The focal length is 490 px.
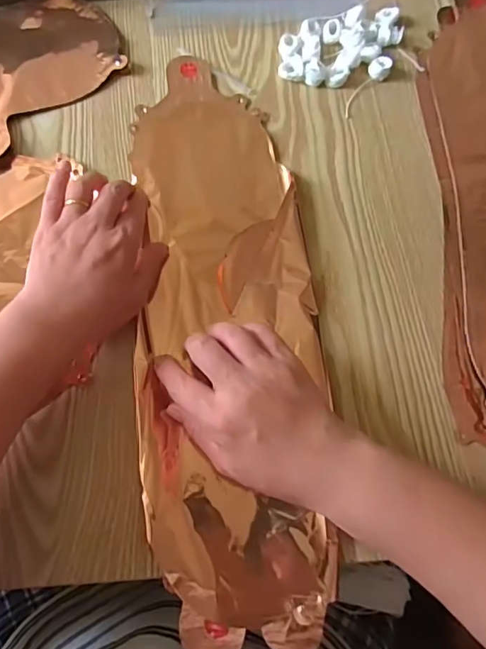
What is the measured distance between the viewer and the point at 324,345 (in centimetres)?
39.2

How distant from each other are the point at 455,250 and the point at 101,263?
0.947 feet

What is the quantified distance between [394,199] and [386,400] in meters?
0.172

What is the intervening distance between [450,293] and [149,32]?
1.167 ft

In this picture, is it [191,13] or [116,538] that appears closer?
[116,538]

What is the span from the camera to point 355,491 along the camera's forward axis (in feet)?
0.992

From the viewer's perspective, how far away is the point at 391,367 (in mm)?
399

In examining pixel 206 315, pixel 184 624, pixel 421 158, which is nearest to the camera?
pixel 184 624

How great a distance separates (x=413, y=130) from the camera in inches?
18.20

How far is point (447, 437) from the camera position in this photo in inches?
15.38

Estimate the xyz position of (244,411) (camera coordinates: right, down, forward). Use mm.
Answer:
(-1, 52, 305)

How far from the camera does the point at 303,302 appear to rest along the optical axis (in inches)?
15.45

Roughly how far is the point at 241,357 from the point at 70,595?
335 mm

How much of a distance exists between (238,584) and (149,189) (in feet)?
0.989

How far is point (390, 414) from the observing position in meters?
0.389

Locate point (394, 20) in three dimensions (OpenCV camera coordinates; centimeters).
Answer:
(14.1, -28.8, 48.3)

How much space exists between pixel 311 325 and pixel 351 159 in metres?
0.162

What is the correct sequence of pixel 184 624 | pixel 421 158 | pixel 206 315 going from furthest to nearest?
pixel 421 158, pixel 206 315, pixel 184 624

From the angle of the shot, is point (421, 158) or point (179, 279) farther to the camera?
point (421, 158)

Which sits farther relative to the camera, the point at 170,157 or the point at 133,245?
the point at 170,157

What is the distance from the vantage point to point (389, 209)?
438mm

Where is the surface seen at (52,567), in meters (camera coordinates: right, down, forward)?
(-0.128, 0.161, 0.320)

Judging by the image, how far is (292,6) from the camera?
485mm
